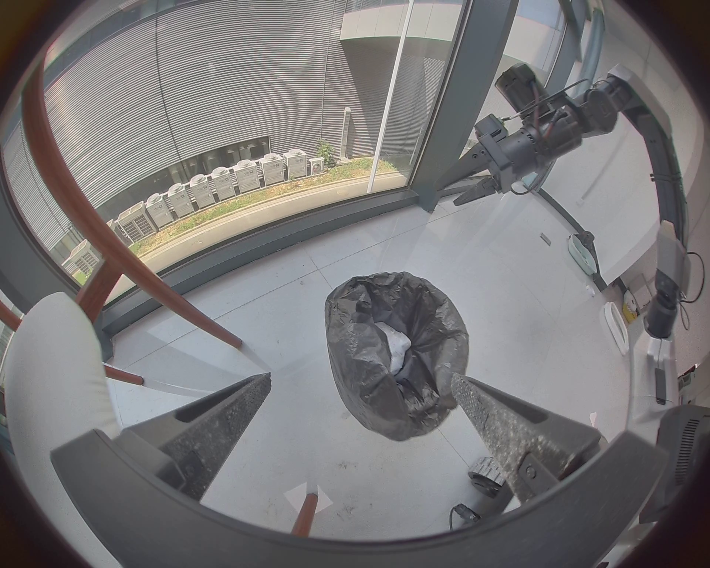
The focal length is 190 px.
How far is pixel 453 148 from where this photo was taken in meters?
0.641

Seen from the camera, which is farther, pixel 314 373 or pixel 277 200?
pixel 277 200

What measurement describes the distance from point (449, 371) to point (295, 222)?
63.6 centimetres

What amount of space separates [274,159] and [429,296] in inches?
21.54

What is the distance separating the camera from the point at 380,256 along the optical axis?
27.41 inches

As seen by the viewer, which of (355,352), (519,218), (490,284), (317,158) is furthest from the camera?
(519,218)

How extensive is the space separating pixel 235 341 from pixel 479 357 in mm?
712

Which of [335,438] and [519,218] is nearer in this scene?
[335,438]

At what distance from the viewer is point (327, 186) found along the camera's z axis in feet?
2.160

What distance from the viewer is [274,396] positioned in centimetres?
40.4

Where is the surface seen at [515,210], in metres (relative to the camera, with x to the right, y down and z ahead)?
(1.346, -0.620, 1.251)

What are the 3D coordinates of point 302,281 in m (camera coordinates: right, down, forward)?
(-0.163, -0.010, 0.591)

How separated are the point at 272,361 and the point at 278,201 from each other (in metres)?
0.497

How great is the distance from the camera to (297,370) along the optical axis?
44.7cm

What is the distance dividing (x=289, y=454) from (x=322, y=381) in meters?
0.192

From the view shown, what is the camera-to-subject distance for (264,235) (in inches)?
23.44

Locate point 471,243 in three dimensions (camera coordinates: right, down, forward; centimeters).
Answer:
(57.1, -20.0, 84.1)

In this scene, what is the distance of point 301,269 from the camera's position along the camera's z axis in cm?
61.6

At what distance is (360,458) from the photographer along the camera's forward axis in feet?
1.137

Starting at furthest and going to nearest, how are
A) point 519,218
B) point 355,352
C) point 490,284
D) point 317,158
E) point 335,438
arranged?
point 519,218, point 490,284, point 317,158, point 335,438, point 355,352

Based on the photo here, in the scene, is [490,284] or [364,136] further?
[490,284]

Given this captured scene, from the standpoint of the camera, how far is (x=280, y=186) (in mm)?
552

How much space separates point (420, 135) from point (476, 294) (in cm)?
72.5
